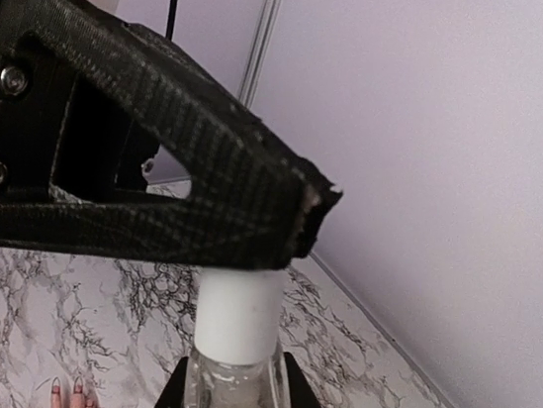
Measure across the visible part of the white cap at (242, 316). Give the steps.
Real size ~ 1.5 cm
Edges: (197, 310), (279, 321)
Apparent size = sqrt((279 - 197)**2 + (321 - 310)**2) = 83 px
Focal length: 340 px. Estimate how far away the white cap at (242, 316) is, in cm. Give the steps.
Depth = focal length * real size / apparent size = 340 * 1.5 / 83 = 6.1 cm
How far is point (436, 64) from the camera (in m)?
0.48
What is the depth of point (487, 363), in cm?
43.5
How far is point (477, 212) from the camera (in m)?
0.46
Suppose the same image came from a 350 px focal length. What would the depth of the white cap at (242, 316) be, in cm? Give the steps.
Depth = focal length * real size / apparent size = 350 * 1.5 / 83 = 6.3 cm
